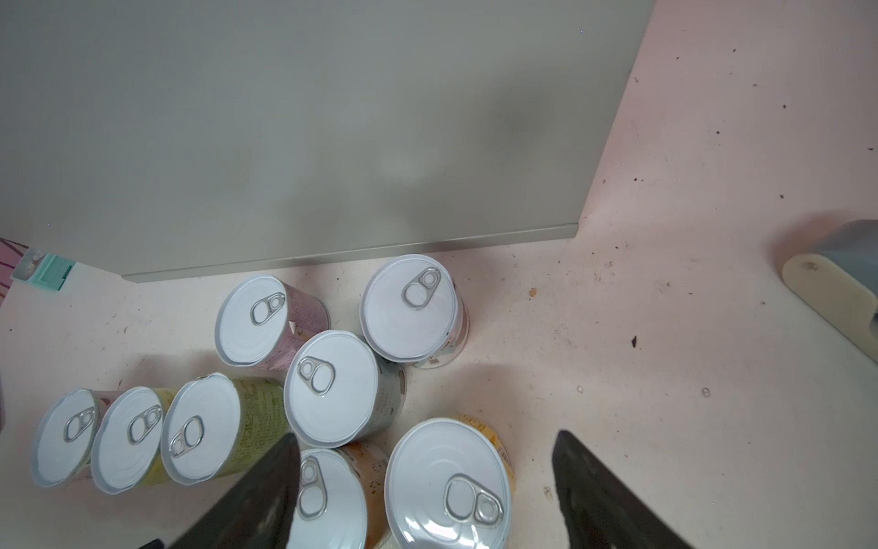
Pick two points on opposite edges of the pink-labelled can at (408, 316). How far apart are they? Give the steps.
Physical size ≈ 7.3 cm
Edges: (365, 337), (458, 293)
Size in the image = sqrt((458 - 365)^2 + (337 - 293)^2) = 103 px
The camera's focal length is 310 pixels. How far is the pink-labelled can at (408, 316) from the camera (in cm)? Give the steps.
Distance from the camera = focal length * physical size / size in the image = 310 * 7.3 / 103 = 22.0 cm
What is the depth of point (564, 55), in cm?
12.7
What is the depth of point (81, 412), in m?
0.281
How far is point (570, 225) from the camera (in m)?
0.249
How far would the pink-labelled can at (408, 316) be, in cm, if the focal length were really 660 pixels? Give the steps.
Distance from the camera = focal length * physical size / size in the image = 660 * 7.3 / 103 = 46.8 cm
